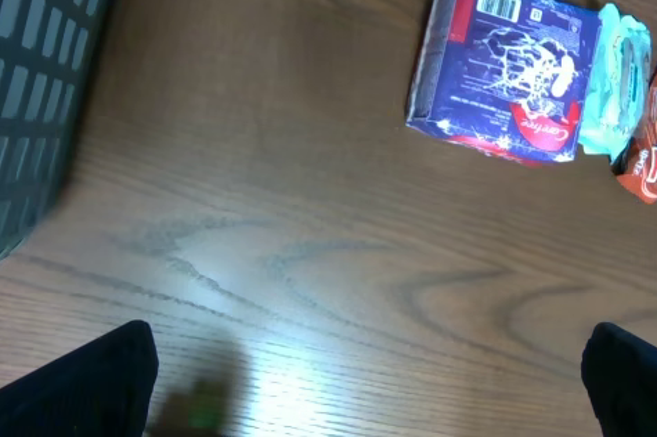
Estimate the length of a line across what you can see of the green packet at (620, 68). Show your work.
Real size ≈ 11.8 cm
Opposite edges: (606, 154), (629, 15)
Size in the image = √((629 - 606)² + (154 - 15)²) = 141 px
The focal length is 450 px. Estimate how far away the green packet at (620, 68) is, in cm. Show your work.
Depth = focal length · real size / size in the image = 450 · 11.8 / 141 = 37.7 cm
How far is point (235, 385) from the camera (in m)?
0.369
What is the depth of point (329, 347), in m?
0.382
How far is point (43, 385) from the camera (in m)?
0.068
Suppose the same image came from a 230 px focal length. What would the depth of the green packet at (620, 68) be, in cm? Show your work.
Depth = focal length · real size / size in the image = 230 · 11.8 / 141 = 19.2 cm
